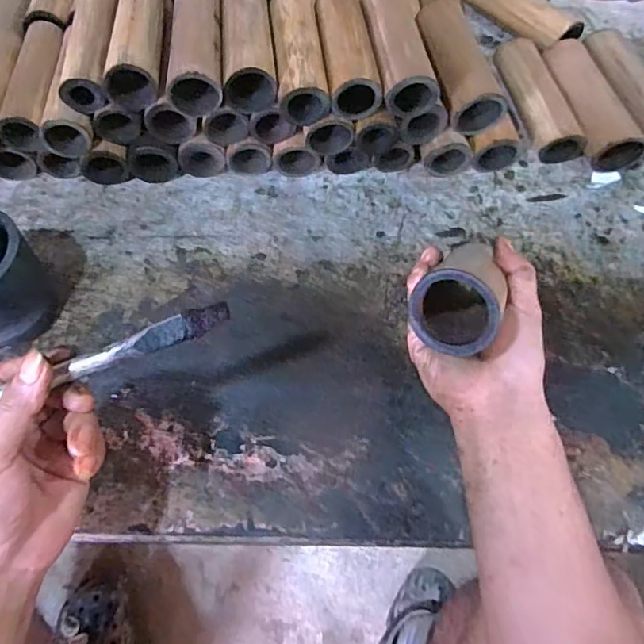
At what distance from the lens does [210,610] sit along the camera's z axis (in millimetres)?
892

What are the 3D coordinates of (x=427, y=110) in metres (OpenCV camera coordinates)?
(0.107, -0.220, 0.535)

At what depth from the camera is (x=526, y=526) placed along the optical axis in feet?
1.14

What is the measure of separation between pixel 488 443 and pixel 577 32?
0.61 m

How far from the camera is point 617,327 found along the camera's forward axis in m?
0.55

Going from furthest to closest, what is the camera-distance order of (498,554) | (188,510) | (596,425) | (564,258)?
(564,258) → (596,425) → (188,510) → (498,554)

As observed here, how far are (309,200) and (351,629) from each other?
26.69 inches

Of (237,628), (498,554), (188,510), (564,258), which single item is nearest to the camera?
(498,554)

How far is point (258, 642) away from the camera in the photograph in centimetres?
87.8

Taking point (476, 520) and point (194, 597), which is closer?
point (476, 520)

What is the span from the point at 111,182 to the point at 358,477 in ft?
1.38

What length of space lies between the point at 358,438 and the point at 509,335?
0.17 meters

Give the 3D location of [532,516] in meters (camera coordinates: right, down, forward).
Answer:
(0.120, 0.110, 0.348)

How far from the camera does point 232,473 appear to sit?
0.46 metres

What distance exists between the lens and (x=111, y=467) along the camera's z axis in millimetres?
447

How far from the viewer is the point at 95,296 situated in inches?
20.53

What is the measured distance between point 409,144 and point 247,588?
73.0cm

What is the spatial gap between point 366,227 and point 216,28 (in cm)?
27.1

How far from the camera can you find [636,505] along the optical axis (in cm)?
47.4

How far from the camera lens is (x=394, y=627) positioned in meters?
0.80

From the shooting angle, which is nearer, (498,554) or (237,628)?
(498,554)

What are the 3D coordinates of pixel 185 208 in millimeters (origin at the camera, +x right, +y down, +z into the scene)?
(-156, -131, 577)

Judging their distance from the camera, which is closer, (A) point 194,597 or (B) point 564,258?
(B) point 564,258
